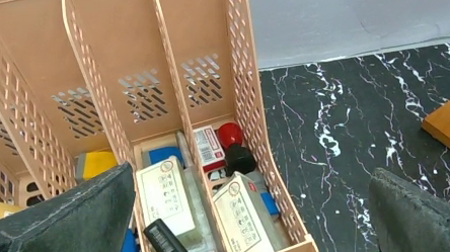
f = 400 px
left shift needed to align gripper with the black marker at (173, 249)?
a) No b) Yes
b
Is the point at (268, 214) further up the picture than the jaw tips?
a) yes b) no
b
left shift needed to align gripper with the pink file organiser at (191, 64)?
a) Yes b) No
a
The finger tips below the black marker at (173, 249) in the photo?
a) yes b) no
b
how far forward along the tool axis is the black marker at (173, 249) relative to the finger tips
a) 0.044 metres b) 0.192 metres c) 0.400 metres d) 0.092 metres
d
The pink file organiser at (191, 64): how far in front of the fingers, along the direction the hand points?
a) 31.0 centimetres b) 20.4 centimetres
a
